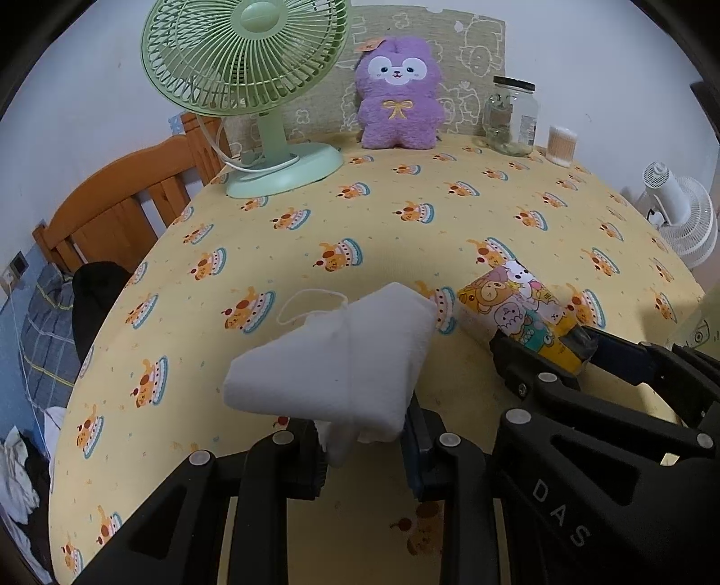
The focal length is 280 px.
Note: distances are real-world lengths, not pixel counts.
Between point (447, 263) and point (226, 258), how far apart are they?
18.2 cm

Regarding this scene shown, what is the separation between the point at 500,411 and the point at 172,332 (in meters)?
0.21

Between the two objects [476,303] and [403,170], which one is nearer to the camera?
[476,303]

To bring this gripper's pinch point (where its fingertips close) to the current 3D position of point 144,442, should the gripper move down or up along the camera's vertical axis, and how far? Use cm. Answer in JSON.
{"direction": "down", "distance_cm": 4.1}

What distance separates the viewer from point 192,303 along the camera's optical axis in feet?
0.61

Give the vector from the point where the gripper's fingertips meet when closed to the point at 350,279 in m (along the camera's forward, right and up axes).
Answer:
(0.054, -0.008, 0.058)

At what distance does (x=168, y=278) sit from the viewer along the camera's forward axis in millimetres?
211

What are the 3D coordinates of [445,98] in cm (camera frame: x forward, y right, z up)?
(38.7, 15.5, 40.6)

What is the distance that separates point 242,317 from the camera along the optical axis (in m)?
0.17

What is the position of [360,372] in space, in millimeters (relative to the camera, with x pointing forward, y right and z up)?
(72, -1, -15)

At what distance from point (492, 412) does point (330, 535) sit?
92 millimetres

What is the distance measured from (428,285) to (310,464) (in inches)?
5.29

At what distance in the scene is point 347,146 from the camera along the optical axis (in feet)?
1.33

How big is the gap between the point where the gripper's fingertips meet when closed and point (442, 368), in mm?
41

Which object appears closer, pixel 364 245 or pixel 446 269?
pixel 446 269

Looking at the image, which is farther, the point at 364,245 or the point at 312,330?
the point at 364,245

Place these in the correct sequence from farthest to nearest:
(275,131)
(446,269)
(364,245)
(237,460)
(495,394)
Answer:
(275,131) > (364,245) > (446,269) > (495,394) > (237,460)

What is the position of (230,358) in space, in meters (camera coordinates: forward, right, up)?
(0.150, -0.079, -0.026)

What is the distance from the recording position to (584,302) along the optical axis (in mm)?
152

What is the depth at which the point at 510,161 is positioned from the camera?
1.105 feet

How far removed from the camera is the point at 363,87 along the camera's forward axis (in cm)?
33.1

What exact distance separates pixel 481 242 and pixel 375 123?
0.942ft

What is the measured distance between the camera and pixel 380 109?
1.088 feet

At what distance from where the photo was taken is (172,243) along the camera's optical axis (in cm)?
25.5

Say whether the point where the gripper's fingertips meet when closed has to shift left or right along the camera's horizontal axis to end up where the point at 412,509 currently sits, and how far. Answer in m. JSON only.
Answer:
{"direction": "right", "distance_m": 0.021}

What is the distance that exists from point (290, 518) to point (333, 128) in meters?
0.56

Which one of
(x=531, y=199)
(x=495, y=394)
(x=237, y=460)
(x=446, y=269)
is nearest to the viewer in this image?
(x=237, y=460)
